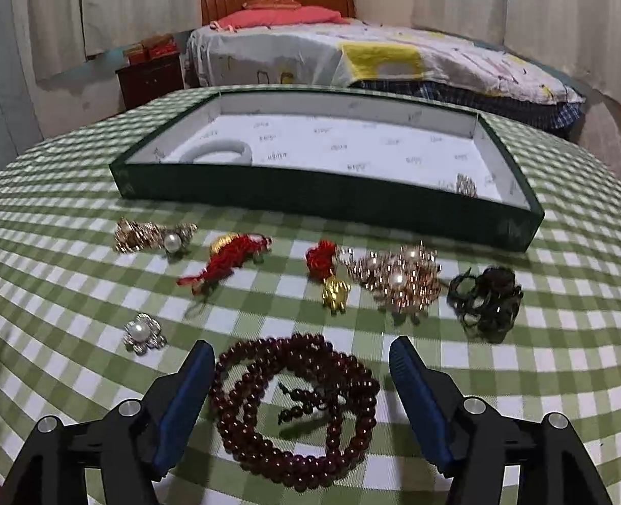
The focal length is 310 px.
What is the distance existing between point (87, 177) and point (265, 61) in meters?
0.744

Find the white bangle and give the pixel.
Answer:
[222, 149]

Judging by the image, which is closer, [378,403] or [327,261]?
[378,403]

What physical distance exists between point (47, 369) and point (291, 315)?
147 millimetres

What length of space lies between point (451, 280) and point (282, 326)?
0.329 feet

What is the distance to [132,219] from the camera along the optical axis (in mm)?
218

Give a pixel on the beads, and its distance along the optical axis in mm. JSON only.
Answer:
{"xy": [293, 409], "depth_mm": 116}

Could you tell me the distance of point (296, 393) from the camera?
0.120 m

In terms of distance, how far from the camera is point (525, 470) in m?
0.056

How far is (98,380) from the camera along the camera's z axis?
12.1cm

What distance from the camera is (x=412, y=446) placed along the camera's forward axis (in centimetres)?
10.4

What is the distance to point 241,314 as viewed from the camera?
0.506ft

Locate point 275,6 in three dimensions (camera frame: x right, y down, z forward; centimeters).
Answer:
(-23.7, -179.3, 173.6)

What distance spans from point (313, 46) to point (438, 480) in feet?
2.475

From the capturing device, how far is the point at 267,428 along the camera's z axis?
111 millimetres

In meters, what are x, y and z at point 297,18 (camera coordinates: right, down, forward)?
(-0.078, -1.641, 1.735)

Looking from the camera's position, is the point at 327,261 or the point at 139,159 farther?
the point at 139,159

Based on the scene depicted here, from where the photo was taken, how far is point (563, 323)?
141mm

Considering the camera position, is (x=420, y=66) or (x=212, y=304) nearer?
(x=212, y=304)
